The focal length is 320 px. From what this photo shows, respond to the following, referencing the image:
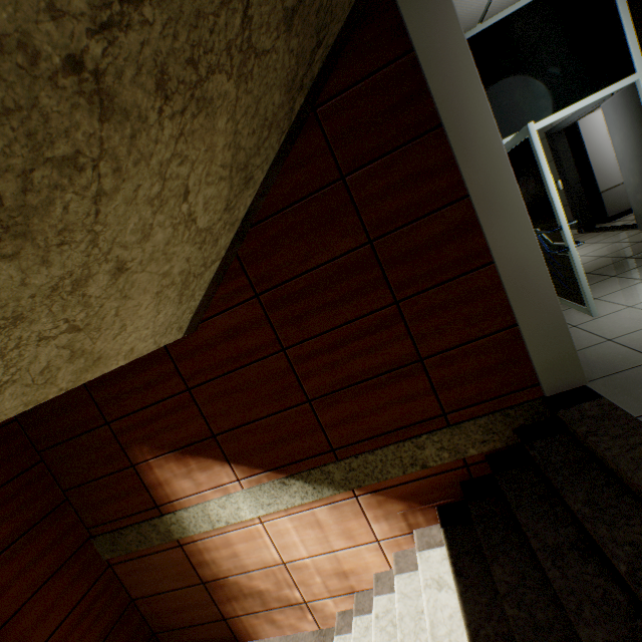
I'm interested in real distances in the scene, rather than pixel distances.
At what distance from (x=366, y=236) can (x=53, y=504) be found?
163 inches

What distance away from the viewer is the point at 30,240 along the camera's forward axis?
39.0 inches

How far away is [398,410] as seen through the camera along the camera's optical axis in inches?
105

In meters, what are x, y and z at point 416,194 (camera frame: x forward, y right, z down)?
(2.28, 0.68, -0.90)

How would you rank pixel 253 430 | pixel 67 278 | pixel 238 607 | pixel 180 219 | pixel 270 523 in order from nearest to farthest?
pixel 67 278, pixel 180 219, pixel 253 430, pixel 270 523, pixel 238 607

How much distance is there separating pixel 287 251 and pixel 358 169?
0.79 metres

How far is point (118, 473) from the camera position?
3297mm

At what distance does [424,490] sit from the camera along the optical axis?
2785mm

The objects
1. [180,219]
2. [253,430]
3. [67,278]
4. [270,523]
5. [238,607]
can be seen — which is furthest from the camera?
[238,607]

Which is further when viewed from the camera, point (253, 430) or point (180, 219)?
point (253, 430)

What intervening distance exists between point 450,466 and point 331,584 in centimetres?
176

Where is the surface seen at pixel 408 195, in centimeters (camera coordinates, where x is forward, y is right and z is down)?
(229, 63, -90)

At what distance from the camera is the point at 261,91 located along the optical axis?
5.25 ft

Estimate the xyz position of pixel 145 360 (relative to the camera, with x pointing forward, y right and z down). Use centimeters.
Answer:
(295, -161, 36)

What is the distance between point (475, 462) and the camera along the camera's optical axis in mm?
2656

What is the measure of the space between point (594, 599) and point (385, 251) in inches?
85.8

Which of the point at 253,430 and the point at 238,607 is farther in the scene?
the point at 238,607

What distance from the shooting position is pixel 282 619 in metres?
3.38

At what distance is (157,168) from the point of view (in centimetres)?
128

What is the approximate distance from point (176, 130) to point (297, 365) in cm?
188

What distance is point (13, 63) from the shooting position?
28.2 inches

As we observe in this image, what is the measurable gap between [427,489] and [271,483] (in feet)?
4.60

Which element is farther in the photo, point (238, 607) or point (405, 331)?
point (238, 607)
